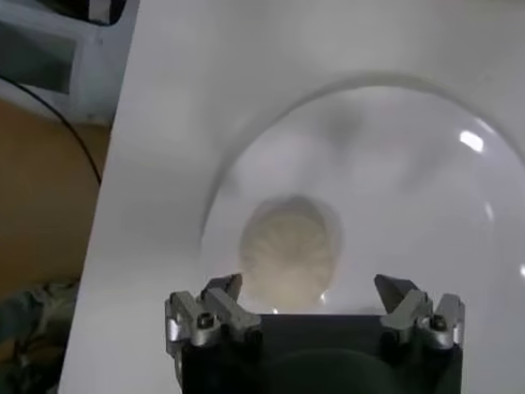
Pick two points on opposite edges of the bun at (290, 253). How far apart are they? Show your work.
Actual span ≈ 9.1 cm
Endpoints: (239, 253), (339, 253)
Apparent span = 339 - 239 = 100 px
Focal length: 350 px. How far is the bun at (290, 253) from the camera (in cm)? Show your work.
Distance = focal length · actual span / apparent span = 350 · 9.1 / 100 = 31.9 cm
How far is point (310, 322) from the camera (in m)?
0.162
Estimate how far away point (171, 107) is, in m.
0.308
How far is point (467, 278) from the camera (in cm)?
33.4
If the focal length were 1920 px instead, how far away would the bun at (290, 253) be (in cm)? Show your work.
Distance = focal length · actual span / apparent span = 1920 · 9.1 / 100 = 174.7 cm
